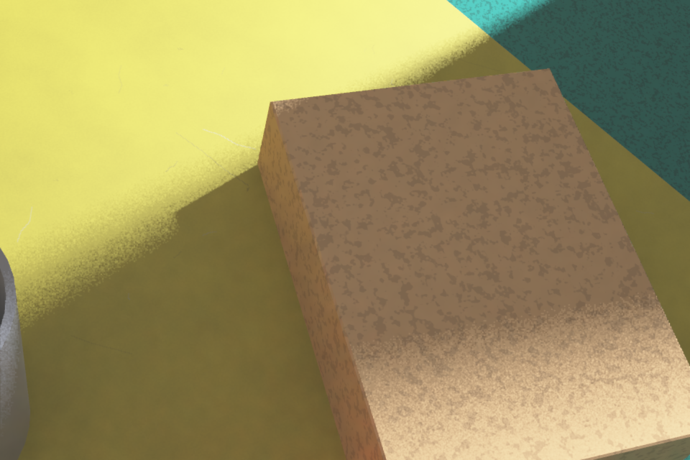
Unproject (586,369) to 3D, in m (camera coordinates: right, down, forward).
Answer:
(0.090, 0.052, 0.424)

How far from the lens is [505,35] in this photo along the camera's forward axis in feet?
1.87

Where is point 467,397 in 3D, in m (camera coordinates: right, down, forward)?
(0.044, 0.060, 0.409)

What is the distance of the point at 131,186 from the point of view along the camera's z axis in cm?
48.3

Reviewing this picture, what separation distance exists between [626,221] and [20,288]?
0.878 feet

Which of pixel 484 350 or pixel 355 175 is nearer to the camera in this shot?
pixel 484 350

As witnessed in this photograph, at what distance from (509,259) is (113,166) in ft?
0.57

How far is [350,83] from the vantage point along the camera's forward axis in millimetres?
535

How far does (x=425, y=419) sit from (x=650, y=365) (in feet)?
0.30

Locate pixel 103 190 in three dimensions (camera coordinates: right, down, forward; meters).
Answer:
(-0.101, -0.016, 0.480)

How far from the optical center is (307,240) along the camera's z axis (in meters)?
0.44

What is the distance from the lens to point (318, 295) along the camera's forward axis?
43.8 cm

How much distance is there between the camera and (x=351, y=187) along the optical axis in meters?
0.45

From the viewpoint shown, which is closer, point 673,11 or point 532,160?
point 532,160

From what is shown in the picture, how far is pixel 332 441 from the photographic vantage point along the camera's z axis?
1.440 feet

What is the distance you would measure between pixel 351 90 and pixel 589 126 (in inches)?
4.60

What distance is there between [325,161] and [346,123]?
0.02 meters

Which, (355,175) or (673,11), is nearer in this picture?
(355,175)

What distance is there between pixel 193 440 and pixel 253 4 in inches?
8.80

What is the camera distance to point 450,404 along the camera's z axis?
1.332 ft

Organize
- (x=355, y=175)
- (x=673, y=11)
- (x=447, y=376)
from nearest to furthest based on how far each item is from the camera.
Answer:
(x=447, y=376)
(x=355, y=175)
(x=673, y=11)

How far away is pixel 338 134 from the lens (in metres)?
0.46

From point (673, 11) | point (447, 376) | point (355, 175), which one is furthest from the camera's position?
point (673, 11)
